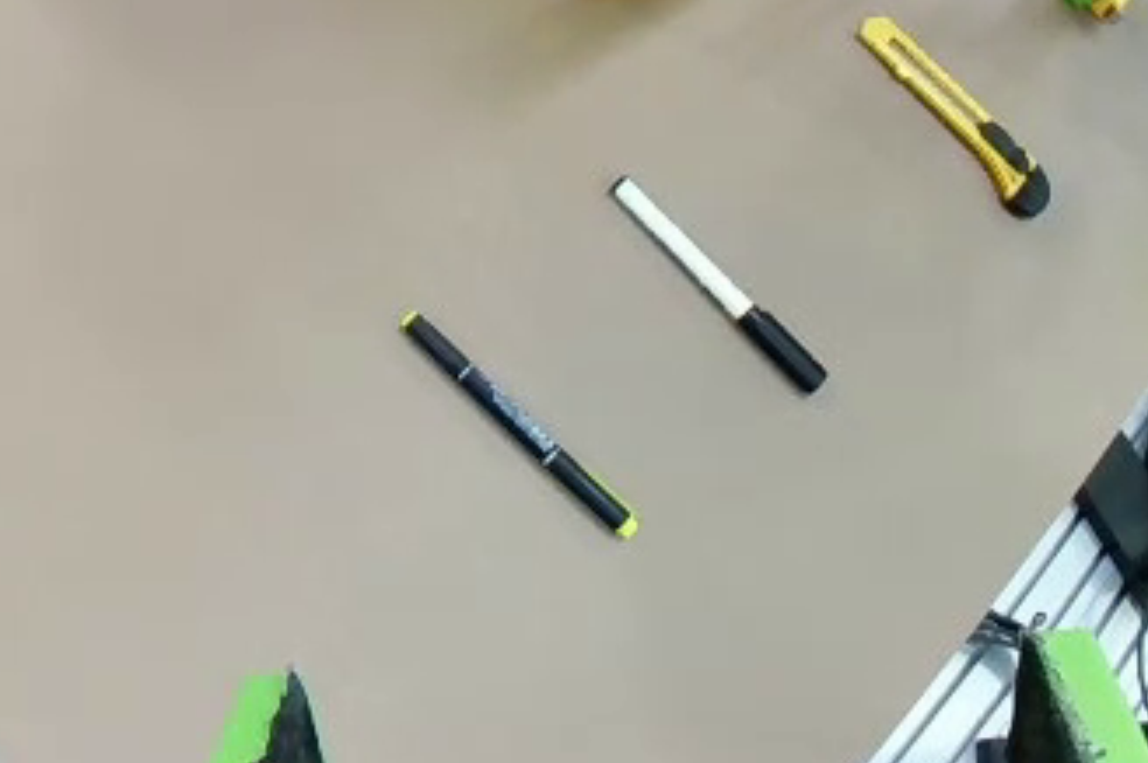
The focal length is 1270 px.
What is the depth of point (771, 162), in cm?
64.3
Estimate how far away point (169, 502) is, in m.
0.48
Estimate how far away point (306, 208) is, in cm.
55.2
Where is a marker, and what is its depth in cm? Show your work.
Location: (754, 320)
Opposite edges: (615, 182), (818, 385)
Size in pixels = √((818 - 615)² + (385 - 182)²) = 287 px
True size ≈ 13.7 cm
Distance from the camera = focal length · true size / size in pixels = 1270 · 13.7 / 287 = 60.6 cm
